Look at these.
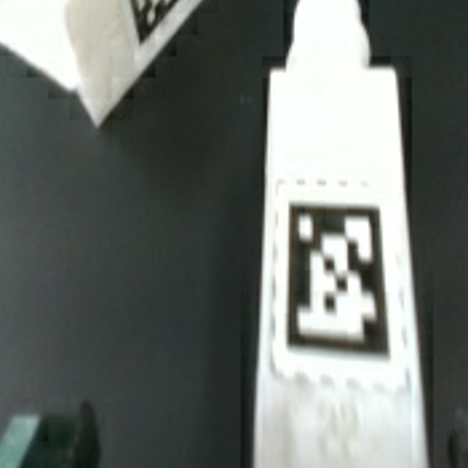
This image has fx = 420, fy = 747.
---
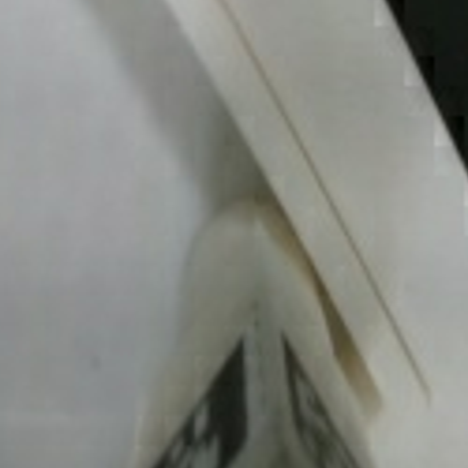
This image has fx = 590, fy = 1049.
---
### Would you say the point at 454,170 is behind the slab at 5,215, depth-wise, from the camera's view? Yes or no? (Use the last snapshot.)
no

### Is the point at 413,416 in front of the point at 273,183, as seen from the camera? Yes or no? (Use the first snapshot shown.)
yes

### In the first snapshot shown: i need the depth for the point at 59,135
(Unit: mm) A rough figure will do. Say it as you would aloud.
one hundred fifty millimetres

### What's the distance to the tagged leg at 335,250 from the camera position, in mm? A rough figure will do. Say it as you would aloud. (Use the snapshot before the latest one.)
eighty-nine millimetres

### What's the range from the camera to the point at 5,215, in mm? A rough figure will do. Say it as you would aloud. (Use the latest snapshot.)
one hundred forty millimetres

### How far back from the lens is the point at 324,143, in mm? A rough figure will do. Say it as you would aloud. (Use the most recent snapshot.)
one hundred twelve millimetres

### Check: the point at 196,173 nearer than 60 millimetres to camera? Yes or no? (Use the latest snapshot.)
no

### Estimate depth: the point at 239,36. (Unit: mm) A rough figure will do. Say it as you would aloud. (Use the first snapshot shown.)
one hundred fifty-six millimetres

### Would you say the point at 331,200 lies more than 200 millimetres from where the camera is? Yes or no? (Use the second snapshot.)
no

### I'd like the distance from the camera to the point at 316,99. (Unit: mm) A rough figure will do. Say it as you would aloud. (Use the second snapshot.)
one hundred ten millimetres

